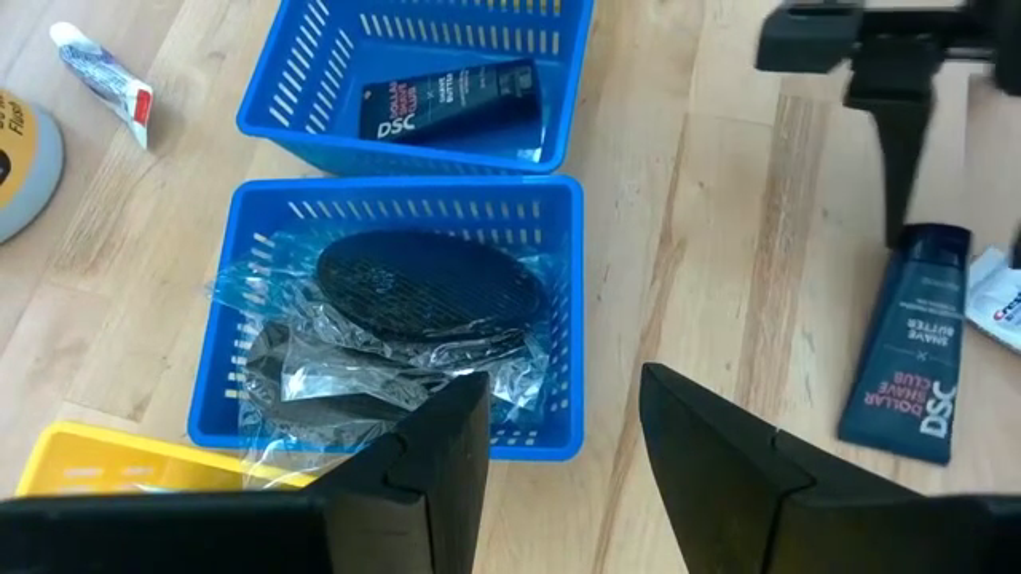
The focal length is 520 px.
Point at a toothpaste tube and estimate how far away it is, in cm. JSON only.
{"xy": [122, 90], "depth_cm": 29.0}
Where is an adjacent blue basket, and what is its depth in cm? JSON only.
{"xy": [345, 45], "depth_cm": 29.7}
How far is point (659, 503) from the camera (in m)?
0.229
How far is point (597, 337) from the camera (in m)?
0.252
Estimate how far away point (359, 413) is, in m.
0.180
